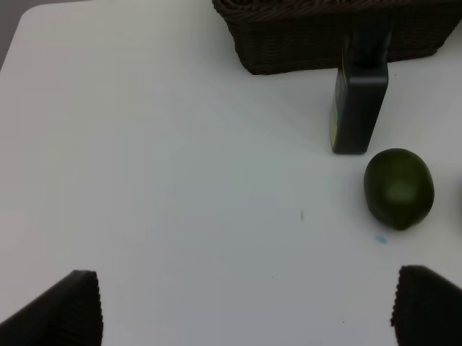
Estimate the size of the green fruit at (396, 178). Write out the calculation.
Real size ~ 7.2 cm
Edges: (389, 149), (408, 226)
Size in the image = sqrt((408 - 389)**2 + (226 - 149)**2) = 79 px
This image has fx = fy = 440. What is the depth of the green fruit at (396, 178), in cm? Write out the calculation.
Distance from the camera = focal length * real size / size in the image = 440 * 7.2 / 79 = 40.1 cm
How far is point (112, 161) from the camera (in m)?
0.452
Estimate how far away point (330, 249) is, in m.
0.388
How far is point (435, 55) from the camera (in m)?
0.523
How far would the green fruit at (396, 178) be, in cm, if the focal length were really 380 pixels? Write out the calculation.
Distance from the camera = focal length * real size / size in the image = 380 * 7.2 / 79 = 34.6 cm
